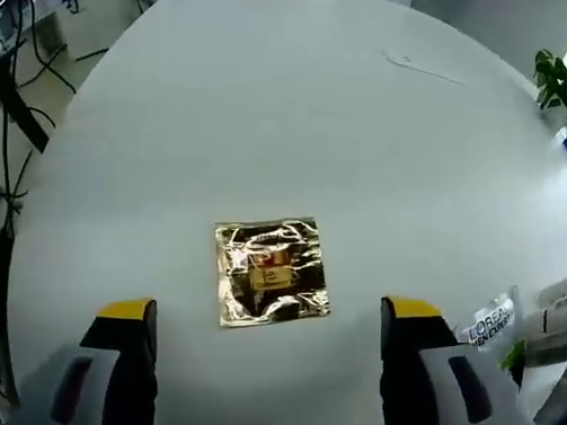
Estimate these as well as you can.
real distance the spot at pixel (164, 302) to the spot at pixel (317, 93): 22.7 centimeters.
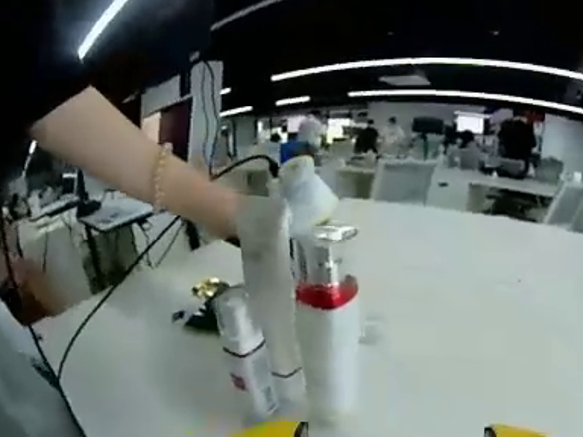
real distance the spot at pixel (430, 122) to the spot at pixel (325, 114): 181.6 centimeters.
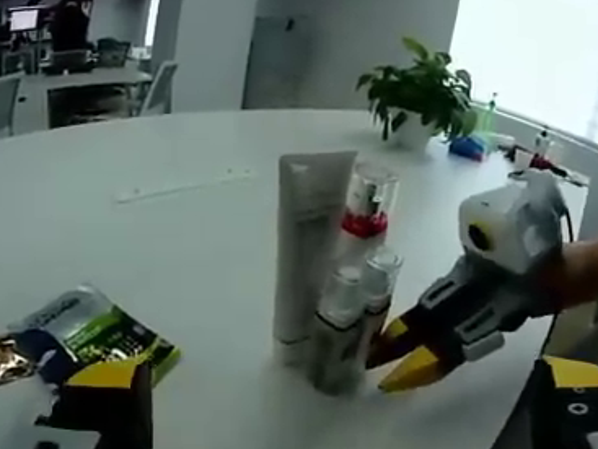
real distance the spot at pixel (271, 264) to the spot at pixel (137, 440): 35.2 centimeters.
